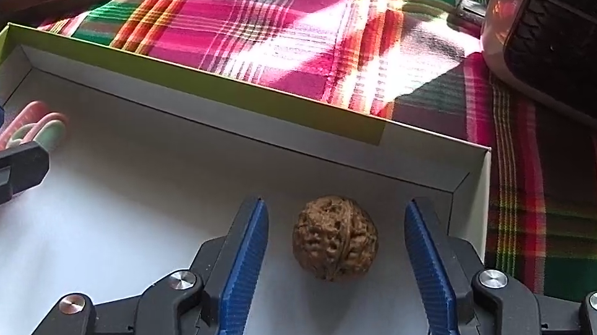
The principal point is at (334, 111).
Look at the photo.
[request] Where would the walnut be in the camera's coordinate system (x right, y down, z forward)? Give x, y, z in cm.
[reply] (0.0, 3.9, 11.2)
